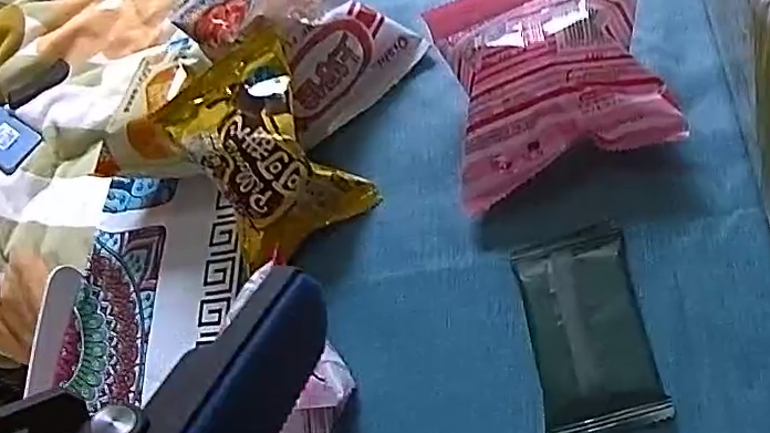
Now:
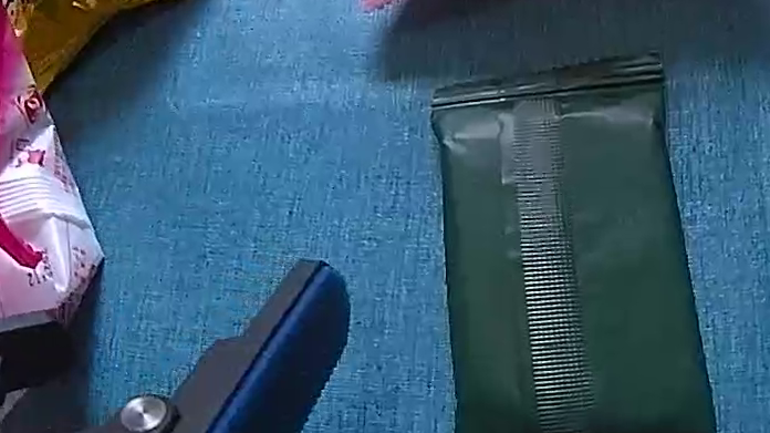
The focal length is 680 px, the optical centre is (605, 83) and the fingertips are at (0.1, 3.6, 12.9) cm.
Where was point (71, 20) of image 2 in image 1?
[290, 238]
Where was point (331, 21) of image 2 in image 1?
[445, 223]
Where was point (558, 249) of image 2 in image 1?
[580, 318]
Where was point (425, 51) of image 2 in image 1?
[501, 232]
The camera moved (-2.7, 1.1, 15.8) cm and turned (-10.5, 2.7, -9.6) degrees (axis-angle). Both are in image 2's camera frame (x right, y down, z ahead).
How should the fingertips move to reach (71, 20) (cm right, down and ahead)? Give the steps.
Match in image 1: (290, 238)
Lens distortion: too large to triangulate
Depth ≈ 15.2 cm
Right of the camera ≈ -15.6 cm
Down from the camera ≈ -1.8 cm
From the fingertips = (right, down, depth) - fingertips = (-15.6, -1.8, 15.2) - (0.1, 3.6, 12.9) = (-15.7, -5.4, 2.3) cm
Between the fingers? no
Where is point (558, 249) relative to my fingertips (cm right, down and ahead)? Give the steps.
Match in image 1: (580, 318)
Lens distortion: too large to triangulate
Depth ≈ 13.4 cm
Right of the camera = (x - centre x) * depth / focal length = (558 - 605) * 13.4 / 680 = -0.9 cm
Down from the camera = (y - centre y) * depth / focal length = (249 - 83) * 13.4 / 680 = 3.3 cm
From the fingertips = (right, down, depth) - fingertips = (-0.9, 3.3, 13.4) - (0.1, 3.6, 12.9) = (-1.0, -0.3, 0.5) cm
Between the fingers? maybe
